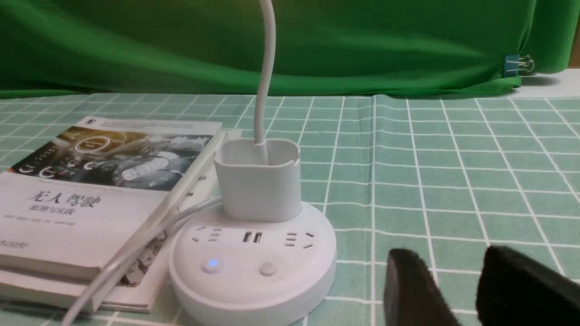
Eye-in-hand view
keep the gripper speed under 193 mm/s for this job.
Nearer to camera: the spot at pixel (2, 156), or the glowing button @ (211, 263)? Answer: the glowing button @ (211, 263)
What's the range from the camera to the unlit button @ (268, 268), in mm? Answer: 305 mm
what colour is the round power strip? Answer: white
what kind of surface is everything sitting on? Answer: a green surface with a white grid
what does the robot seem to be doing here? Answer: plugging in or unplugging a charger
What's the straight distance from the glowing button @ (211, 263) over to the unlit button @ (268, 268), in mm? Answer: 44 mm
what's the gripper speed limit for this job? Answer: the gripper speed should stay under 193 mm/s.
